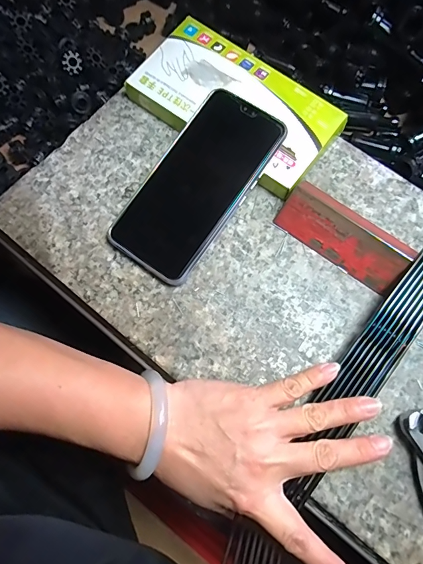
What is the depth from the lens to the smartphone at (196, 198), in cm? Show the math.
Edges: (254, 106), (138, 265)
Actual size parallel to the image plane ≈ 15.9 cm
Apparent size = sqrt((254 - 138)^2 + (265 - 106)^2) = 197 px
Focal length ≈ 390 px
Depth = focal length * actual size / apparent size = 390 * 15.9 / 197 = 31.5 cm
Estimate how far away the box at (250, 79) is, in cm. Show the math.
Edges: (155, 50), (318, 159)
Actual size parallel to the image plane ≈ 17.4 cm
Apparent size = sqrt((318 - 155)^2 + (159 - 50)^2) = 196 px
Depth = focal length * actual size / apparent size = 390 * 17.4 / 196 = 34.6 cm
